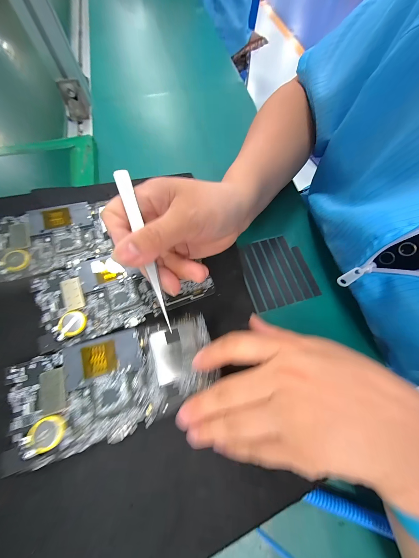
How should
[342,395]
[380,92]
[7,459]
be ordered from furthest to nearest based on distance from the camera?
[380,92]
[7,459]
[342,395]

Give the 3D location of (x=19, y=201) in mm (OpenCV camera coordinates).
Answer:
(-205, -83, 216)

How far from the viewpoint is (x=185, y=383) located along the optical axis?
0.17 m

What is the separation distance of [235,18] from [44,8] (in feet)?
2.71

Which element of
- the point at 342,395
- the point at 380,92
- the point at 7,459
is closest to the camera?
the point at 342,395

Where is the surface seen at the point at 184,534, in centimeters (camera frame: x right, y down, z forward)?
(-1.7, 17.4, 13.6)

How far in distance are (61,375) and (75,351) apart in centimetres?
1.8

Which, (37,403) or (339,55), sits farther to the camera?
(339,55)

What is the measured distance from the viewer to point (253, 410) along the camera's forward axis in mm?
126

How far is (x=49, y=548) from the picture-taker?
0.406 ft

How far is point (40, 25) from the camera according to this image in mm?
271

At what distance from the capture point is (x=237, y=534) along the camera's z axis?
14.0 centimetres

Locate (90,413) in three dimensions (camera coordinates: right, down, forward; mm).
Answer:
(-90, 101, 150)

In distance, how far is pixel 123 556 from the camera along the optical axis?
5.03 inches

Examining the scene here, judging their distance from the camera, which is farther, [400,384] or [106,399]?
[106,399]

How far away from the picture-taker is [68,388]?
15.2 centimetres

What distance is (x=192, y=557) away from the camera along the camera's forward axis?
133 mm

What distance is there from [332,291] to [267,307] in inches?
3.39

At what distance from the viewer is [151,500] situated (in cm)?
14.0

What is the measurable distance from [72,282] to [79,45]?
585 millimetres

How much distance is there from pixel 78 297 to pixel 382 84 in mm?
310

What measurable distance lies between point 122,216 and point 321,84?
0.812 ft

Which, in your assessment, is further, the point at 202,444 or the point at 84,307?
the point at 84,307
